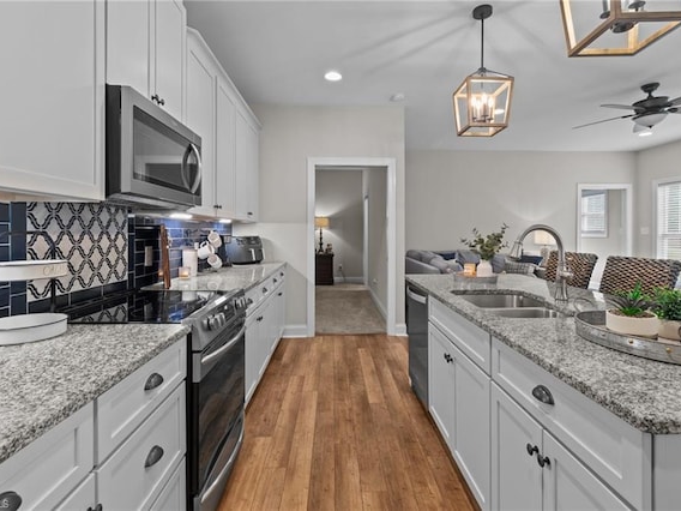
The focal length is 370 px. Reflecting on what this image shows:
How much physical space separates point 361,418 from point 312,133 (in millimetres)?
3150

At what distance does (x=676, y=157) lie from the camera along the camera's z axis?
243 inches

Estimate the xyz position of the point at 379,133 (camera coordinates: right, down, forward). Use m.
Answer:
(0.46, -1.43, 4.29)

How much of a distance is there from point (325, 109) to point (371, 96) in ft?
1.95

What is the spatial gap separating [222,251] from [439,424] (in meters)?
2.56

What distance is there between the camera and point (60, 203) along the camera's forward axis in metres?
1.55

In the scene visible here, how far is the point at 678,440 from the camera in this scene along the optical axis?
2.24 feet

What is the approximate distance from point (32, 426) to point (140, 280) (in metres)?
1.76

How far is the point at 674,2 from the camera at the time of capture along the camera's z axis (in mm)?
1150

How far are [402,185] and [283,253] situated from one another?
163 cm

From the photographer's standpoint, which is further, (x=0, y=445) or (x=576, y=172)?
(x=576, y=172)

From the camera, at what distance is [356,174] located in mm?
8913

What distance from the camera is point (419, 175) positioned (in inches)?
272

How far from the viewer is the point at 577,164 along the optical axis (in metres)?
6.95

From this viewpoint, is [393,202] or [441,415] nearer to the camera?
[441,415]

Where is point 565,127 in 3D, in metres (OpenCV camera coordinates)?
(3.27, -1.85, 5.29)

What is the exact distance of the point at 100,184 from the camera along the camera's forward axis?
4.29 feet

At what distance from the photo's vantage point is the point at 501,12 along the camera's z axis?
97.7 inches

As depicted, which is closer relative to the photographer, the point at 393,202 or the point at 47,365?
the point at 47,365

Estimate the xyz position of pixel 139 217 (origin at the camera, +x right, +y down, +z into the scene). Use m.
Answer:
(-1.24, -0.23, 2.26)

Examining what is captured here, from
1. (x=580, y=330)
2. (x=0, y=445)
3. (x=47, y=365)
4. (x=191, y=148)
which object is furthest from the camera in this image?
(x=191, y=148)

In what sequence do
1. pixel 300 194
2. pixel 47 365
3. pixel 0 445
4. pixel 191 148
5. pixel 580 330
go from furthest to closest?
pixel 300 194, pixel 191 148, pixel 580 330, pixel 47 365, pixel 0 445

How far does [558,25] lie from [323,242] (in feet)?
22.2
